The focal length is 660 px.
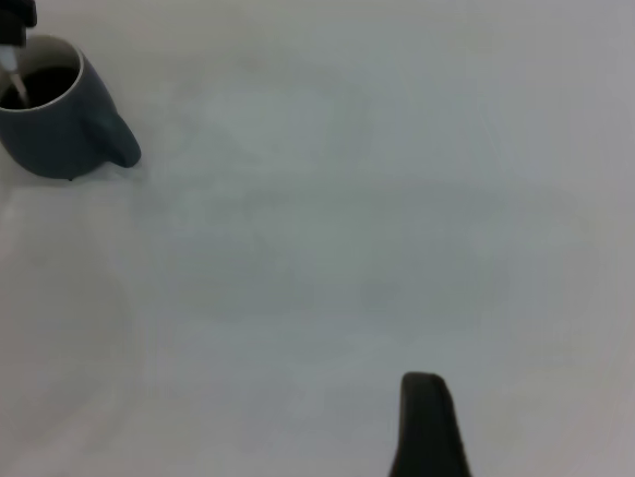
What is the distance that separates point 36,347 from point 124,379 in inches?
2.83

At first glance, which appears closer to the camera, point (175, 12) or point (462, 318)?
point (462, 318)

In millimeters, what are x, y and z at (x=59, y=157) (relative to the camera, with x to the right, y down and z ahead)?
(-208, -65, 538)

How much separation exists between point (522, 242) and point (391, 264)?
109mm

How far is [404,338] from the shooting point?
1.640ft

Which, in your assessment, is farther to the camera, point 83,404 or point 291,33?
point 291,33

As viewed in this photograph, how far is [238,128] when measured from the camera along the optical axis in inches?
23.35

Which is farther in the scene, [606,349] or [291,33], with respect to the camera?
[291,33]

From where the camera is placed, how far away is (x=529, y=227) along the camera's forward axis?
1.803 ft

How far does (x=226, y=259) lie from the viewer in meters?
0.530

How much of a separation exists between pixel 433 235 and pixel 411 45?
212 millimetres

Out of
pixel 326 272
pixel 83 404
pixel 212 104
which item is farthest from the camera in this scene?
pixel 212 104

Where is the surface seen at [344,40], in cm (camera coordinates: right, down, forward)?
(2.6, -19.3, 64.9)

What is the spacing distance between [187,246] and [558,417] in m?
0.306

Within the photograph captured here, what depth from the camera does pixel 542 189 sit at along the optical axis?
0.568m

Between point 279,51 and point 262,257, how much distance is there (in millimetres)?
223

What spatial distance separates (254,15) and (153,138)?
0.174 m

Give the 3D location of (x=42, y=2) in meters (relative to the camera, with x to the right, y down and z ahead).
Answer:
(-0.275, -0.235, 0.665)

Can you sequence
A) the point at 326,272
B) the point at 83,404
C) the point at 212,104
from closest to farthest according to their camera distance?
1. the point at 83,404
2. the point at 326,272
3. the point at 212,104

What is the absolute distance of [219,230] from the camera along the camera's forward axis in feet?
1.777

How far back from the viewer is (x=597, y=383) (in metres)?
0.487

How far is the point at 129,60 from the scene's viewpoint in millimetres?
630

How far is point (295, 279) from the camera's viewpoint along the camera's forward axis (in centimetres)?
52.2
